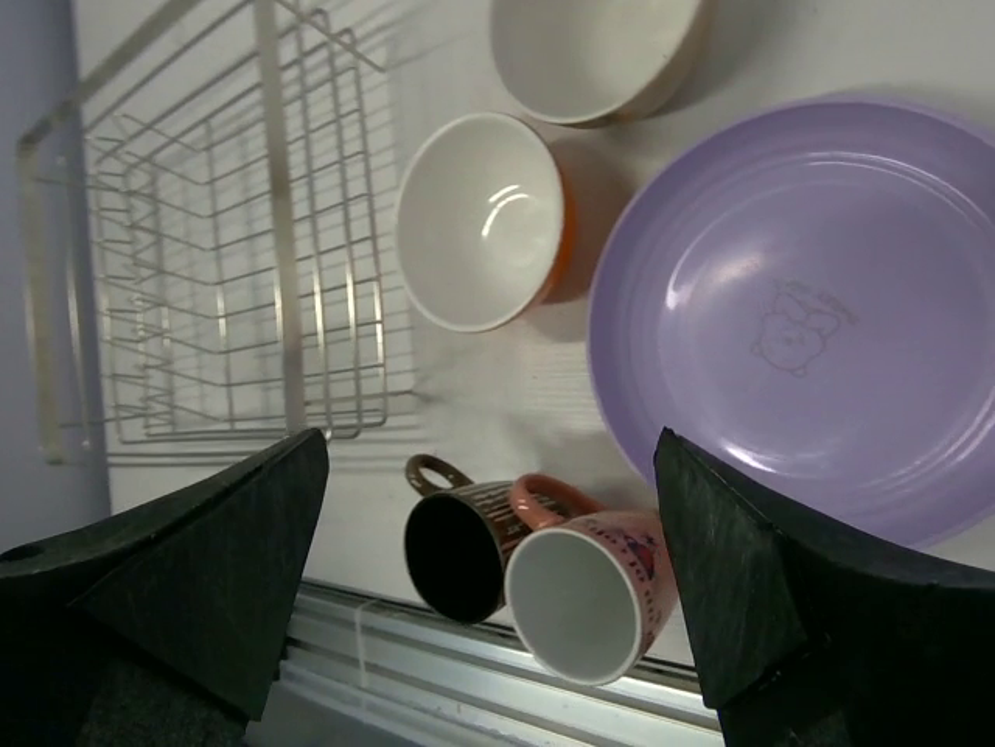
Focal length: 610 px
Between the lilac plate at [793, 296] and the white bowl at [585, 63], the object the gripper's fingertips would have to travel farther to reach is the white bowl.
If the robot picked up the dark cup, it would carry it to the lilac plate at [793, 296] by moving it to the right in the frame.
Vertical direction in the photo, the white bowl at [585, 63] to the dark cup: down.
